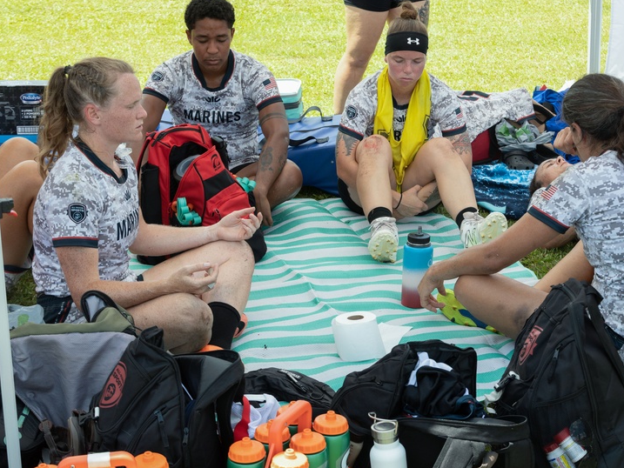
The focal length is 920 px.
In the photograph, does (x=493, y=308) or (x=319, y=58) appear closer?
(x=493, y=308)

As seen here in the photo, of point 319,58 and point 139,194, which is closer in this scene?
point 139,194

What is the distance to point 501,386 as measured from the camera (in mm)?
2835

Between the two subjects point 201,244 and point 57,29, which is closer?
point 201,244

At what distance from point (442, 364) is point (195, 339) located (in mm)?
1025

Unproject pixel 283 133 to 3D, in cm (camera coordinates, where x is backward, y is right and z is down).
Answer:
(-519, -16, -56)

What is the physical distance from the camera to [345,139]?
5.23 m

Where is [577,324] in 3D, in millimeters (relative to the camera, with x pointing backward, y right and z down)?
(-2713, 793, 272)

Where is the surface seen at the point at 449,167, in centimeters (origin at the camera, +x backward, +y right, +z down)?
(-500, 75, -36)

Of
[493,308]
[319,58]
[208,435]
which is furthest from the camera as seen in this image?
[319,58]

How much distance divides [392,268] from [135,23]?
1005 cm

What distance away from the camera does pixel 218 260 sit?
4.07 meters

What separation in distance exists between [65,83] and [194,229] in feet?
3.12

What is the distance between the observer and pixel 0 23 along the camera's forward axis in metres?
13.7

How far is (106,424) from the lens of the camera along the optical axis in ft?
8.30

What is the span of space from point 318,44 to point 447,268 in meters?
8.89

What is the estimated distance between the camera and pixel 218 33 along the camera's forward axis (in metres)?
5.06

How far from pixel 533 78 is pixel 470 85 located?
0.71 meters

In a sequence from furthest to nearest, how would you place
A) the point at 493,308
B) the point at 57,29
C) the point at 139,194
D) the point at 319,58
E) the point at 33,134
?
the point at 57,29, the point at 319,58, the point at 33,134, the point at 139,194, the point at 493,308

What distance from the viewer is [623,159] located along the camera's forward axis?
3.19 metres

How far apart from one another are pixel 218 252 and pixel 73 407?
1.40 meters

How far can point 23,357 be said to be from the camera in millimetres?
2788

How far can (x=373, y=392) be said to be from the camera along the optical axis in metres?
2.74
